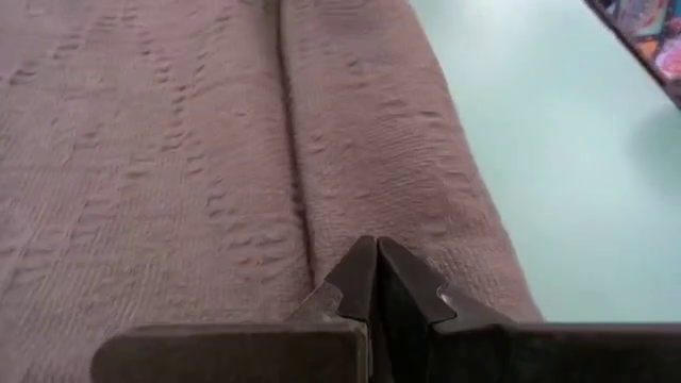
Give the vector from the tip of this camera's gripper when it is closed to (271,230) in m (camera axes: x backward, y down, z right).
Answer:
(-0.006, -0.007, -0.034)

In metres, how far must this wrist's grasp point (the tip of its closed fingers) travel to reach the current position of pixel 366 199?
0.02

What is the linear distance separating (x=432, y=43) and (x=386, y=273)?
6.67 inches

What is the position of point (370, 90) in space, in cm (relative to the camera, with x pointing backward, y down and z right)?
(-12.6, -3.8, 1.0)

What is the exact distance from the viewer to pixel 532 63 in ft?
0.70

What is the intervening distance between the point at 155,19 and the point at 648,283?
0.25 m

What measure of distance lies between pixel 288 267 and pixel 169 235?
0.138 feet

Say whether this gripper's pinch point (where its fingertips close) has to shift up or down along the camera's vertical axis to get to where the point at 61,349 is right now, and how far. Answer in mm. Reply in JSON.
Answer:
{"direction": "down", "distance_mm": 25}

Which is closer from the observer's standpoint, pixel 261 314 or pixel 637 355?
pixel 637 355

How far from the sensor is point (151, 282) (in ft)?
0.36

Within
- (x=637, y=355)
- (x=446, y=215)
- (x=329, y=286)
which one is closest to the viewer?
(x=637, y=355)

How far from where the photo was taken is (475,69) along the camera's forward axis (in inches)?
7.85

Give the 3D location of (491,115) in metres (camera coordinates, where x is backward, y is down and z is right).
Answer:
(-0.182, -0.042, 0.078)

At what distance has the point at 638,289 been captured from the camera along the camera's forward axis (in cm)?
14.2

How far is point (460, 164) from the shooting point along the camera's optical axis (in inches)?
4.31

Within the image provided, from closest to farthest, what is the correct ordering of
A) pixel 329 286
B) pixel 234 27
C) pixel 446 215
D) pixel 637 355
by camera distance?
pixel 637 355 < pixel 329 286 < pixel 446 215 < pixel 234 27

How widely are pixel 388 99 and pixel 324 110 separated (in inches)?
0.94

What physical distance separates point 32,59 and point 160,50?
5.2cm

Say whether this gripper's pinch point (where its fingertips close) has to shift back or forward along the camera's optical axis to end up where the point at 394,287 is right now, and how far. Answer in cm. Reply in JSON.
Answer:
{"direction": "back", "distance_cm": 2.8}

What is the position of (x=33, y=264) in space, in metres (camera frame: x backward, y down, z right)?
(-0.106, 0.022, -0.097)

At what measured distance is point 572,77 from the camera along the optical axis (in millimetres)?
213

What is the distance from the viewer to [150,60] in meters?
0.15

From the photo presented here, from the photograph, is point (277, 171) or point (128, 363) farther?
point (277, 171)

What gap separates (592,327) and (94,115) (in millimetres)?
167

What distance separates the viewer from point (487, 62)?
0.673ft

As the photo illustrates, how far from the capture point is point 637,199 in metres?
0.17

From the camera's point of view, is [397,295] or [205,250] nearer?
[397,295]
